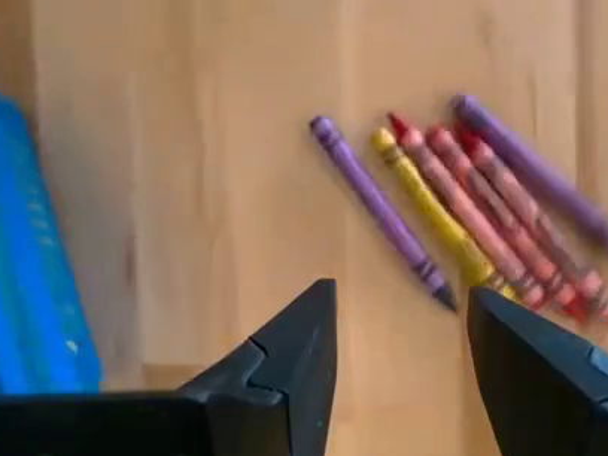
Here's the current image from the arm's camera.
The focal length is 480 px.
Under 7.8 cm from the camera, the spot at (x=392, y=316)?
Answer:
no
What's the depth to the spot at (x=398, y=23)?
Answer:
18.2 cm
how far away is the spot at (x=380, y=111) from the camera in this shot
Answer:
18.5 cm
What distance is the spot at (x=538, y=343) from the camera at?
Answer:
7.2 cm
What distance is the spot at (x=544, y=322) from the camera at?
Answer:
8.0 cm
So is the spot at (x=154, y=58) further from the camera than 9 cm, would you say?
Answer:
yes
